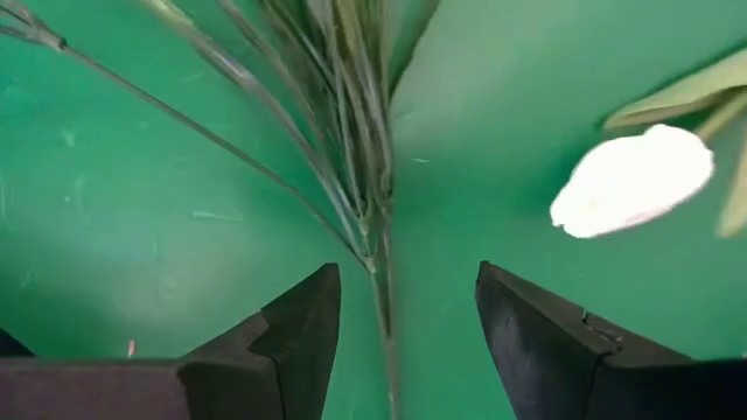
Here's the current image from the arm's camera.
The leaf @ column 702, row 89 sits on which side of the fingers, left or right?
Right.
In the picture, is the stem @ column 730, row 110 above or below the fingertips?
Above.
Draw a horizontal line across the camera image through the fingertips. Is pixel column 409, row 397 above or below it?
Below.
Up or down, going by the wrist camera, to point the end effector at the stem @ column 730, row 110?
Up.
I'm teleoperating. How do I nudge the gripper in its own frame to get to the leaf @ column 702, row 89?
Right by 9.9 cm, up by 5.2 cm, forward by 3.7 cm.
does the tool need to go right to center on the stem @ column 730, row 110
Yes.
